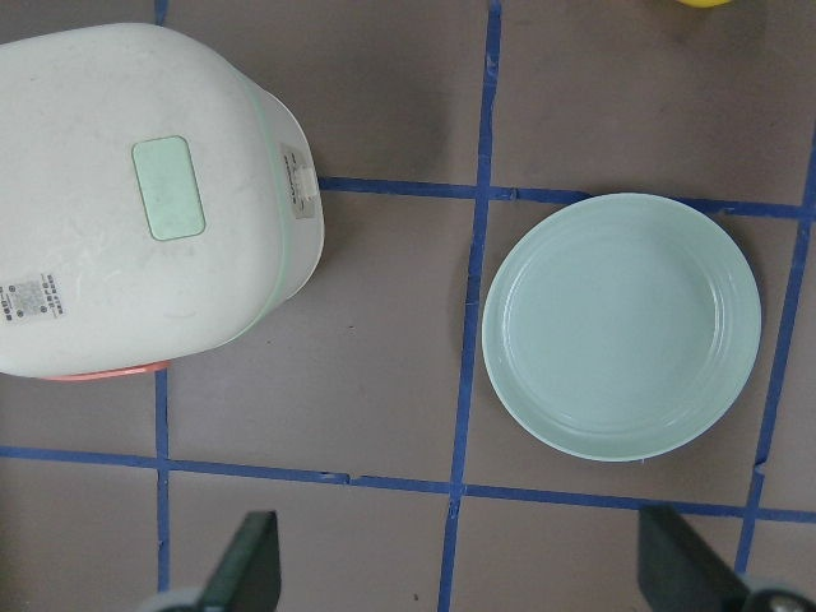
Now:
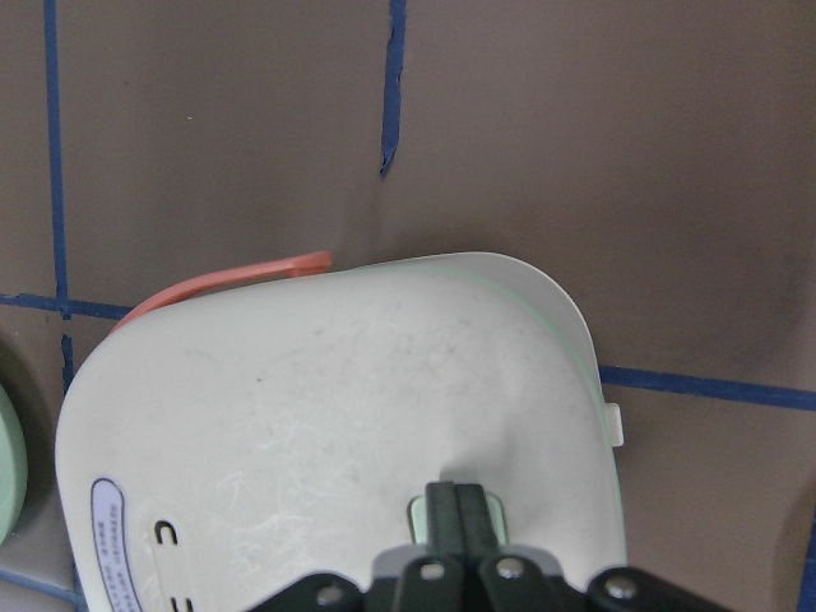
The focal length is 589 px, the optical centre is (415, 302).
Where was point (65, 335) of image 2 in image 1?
out of view
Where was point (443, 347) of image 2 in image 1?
[147, 51]
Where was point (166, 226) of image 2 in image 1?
out of view
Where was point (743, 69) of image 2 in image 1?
out of view
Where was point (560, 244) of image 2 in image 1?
[293, 86]
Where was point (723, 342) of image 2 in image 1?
[404, 154]
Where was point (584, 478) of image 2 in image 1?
[236, 132]
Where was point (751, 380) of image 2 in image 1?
[423, 180]
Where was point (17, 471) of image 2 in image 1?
out of view
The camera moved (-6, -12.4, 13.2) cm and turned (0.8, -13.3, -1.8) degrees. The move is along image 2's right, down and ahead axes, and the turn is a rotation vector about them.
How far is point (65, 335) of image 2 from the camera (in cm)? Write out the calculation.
Match in image 1: out of view, so can't triangulate
Depth by eye ≈ 42.8 cm
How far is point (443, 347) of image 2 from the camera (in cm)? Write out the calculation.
Match in image 1: (147, 51)
Lens distortion: small
With the camera's turn undone = (147, 51) rotated by (-0.8, 13.3, 1.8) degrees = (307, 72)
Disparity in y = 72 - 347 = -275 px
Pixels from centre = 72 - 302 = -230 px
Depth = (focal length * move down - pixels from centre * move ahead) / disparity = (589 * (-12.4) - (-230) * 13.2) / (-275) = (-7303.6 - (-3036)) / (-275) = -4267.6 / (-275) = 15.5 cm
